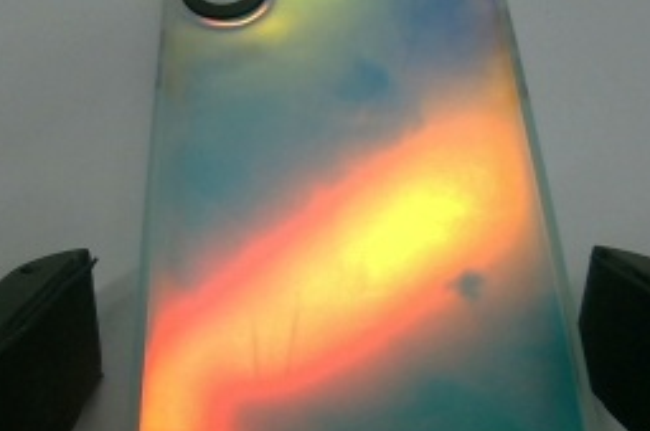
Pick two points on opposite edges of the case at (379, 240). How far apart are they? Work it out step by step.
Physical size ≈ 7.1 cm
Opposite edges: (145, 240), (557, 240)
Size in pixels = 557 - 145 = 412 px
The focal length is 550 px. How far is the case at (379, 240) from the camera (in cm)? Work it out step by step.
Depth = focal length × physical size / size in pixels = 550 × 7.1 / 412 = 9.5 cm
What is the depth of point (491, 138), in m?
0.102
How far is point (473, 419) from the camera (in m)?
0.085
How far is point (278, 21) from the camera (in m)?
0.124
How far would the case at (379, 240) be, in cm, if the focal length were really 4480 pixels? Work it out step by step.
Depth = focal length × physical size / size in pixels = 4480 × 7.1 / 412 = 77.2 cm
